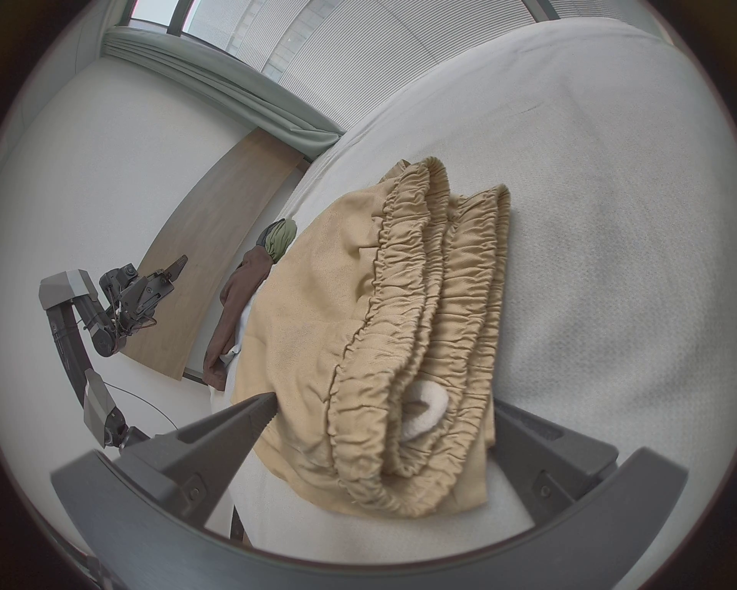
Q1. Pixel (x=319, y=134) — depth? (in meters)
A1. 0.957 meters

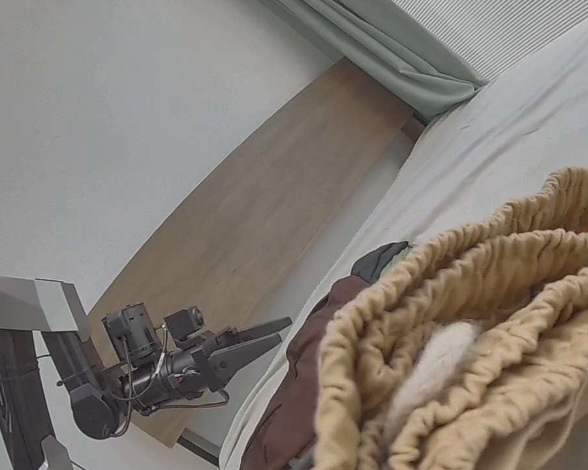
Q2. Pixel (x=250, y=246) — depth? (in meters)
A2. 1.057 meters

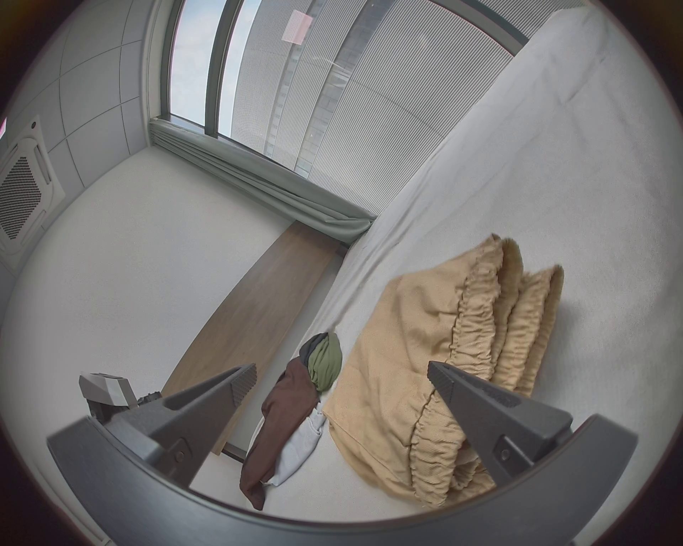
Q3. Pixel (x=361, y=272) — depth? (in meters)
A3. 0.640 meters

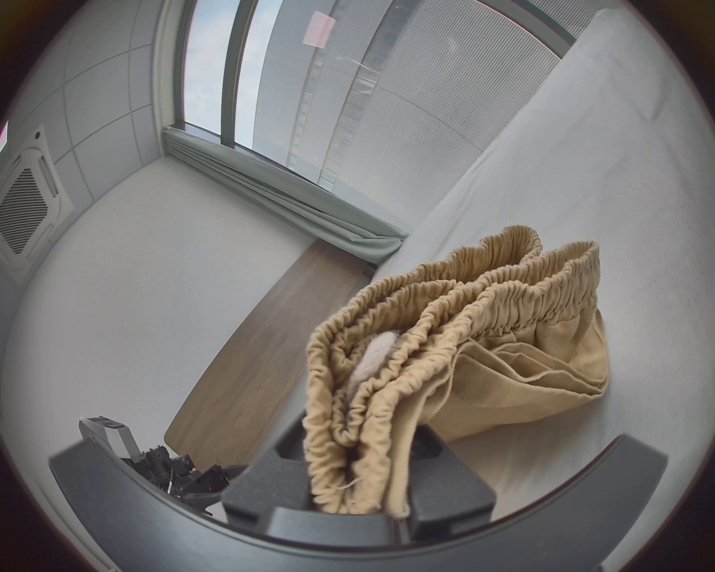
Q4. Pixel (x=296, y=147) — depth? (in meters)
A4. 1.049 meters

